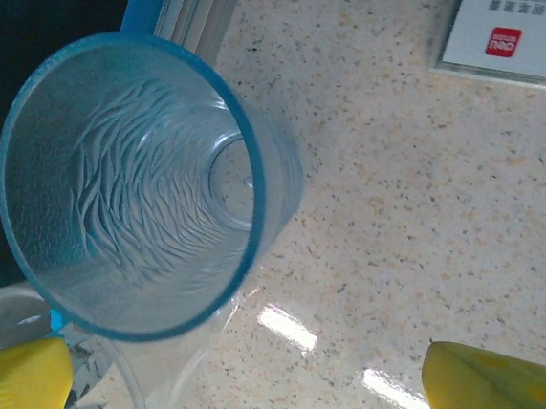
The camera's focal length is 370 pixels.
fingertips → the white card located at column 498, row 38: 18 cm
